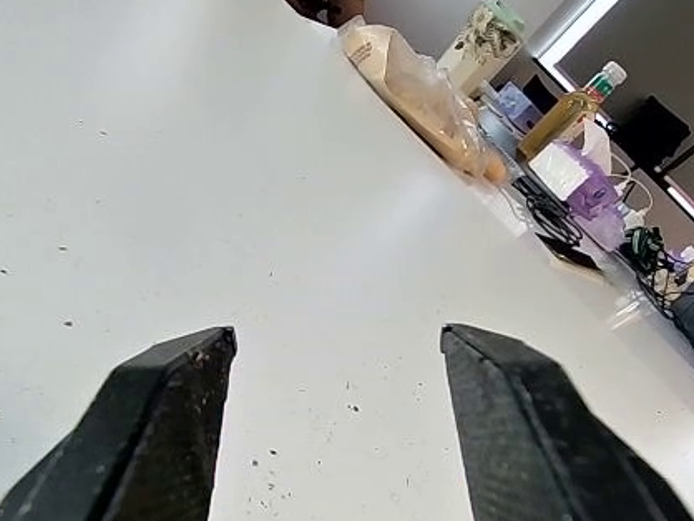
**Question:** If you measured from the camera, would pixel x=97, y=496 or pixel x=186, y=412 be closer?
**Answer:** pixel x=97, y=496

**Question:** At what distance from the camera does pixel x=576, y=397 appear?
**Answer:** 0.067 metres

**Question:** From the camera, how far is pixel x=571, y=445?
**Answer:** 0.060 metres

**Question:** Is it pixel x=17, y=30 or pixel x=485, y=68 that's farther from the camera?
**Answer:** pixel x=485, y=68

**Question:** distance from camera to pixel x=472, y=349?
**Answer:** 0.085 metres

